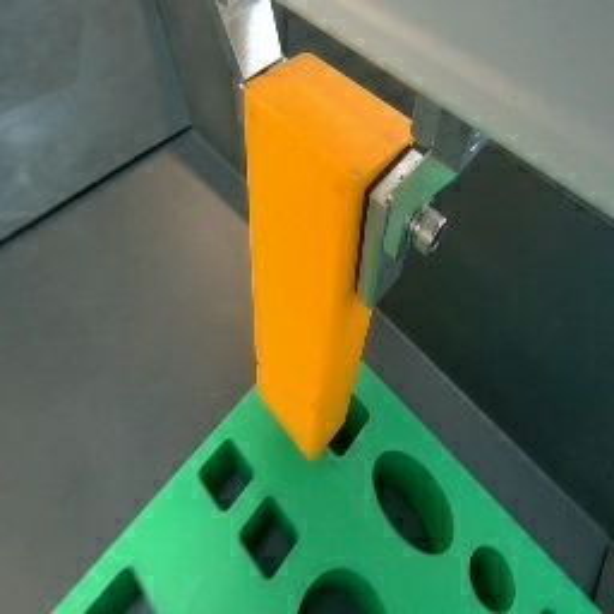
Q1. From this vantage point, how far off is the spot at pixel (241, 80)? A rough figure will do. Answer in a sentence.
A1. I'd say 12 cm.

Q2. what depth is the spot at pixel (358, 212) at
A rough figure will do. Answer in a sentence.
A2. I'd say 12 cm.

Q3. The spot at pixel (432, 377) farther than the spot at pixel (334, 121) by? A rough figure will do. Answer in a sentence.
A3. That's about 21 cm.

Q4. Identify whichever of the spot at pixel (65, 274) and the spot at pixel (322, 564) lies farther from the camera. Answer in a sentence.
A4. The spot at pixel (65, 274) is deeper.

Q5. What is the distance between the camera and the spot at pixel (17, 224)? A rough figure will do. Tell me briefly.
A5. 38 cm or so.

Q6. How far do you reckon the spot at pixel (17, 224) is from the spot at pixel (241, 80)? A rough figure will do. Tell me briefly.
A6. Roughly 38 cm in a straight line.

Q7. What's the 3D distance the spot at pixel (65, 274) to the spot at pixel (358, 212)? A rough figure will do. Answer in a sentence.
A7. I'd say 35 cm.

